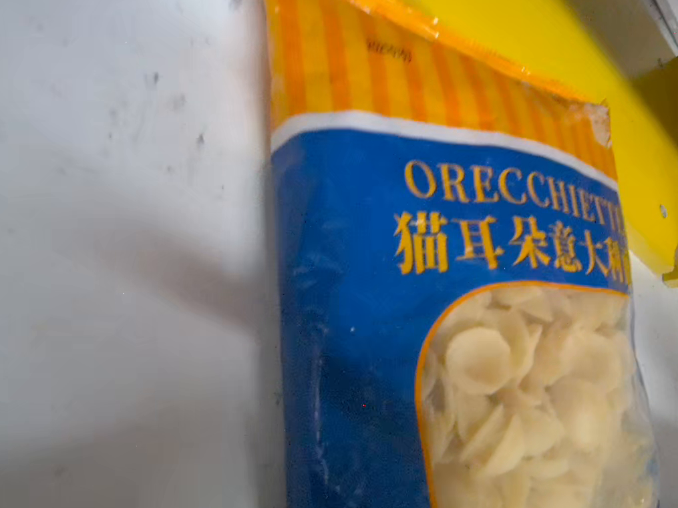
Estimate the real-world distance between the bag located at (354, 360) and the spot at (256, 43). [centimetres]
The estimated distance from the spot at (256, 43) to the bag located at (354, 360) is 10.2 centimetres.
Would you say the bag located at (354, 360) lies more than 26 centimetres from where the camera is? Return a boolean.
false
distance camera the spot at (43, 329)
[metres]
From the viewpoint of this photo, the spot at (43, 329) is 0.105 metres away.
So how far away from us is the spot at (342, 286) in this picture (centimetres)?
The spot at (342, 286) lies at roughly 11.6 centimetres from the camera.
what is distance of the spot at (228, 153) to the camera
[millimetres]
From the lens, the spot at (228, 153) is about 140 millimetres away.
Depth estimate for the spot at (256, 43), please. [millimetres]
The distance from the camera to the spot at (256, 43) is 154 millimetres.
